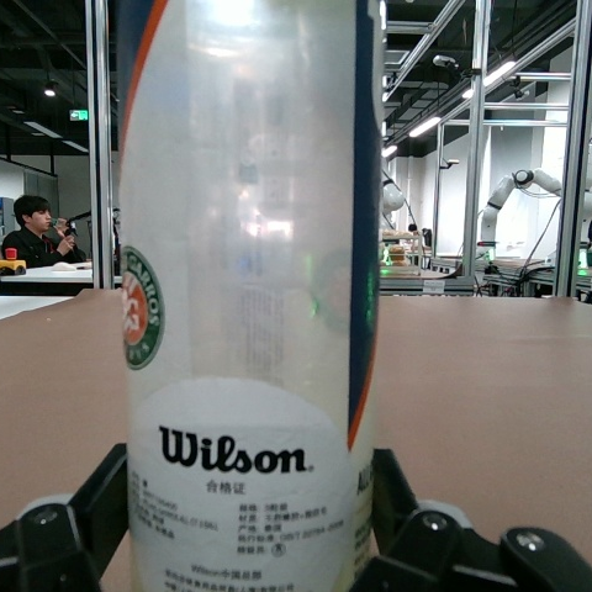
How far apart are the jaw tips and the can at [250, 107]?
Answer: I'd put it at 12.1 cm.
